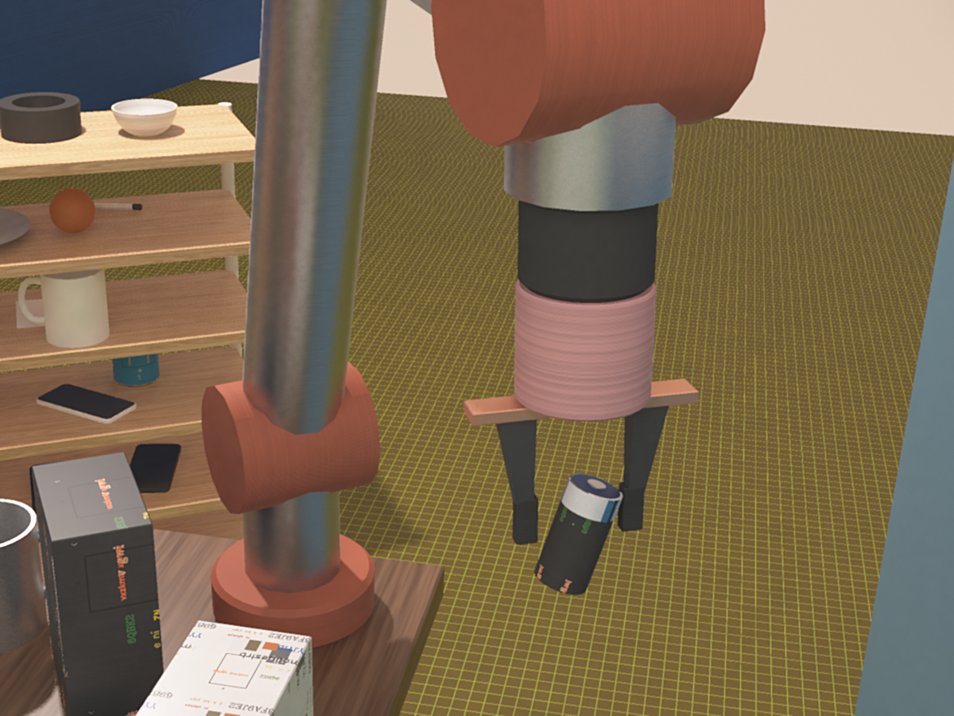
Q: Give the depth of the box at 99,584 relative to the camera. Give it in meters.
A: 0.85
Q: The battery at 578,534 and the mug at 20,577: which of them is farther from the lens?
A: mug
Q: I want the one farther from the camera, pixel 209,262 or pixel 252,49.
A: pixel 252,49
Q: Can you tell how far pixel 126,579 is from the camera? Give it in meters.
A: 0.86
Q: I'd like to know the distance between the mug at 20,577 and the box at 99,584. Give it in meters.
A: 0.14
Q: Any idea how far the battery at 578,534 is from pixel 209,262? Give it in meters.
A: 3.12
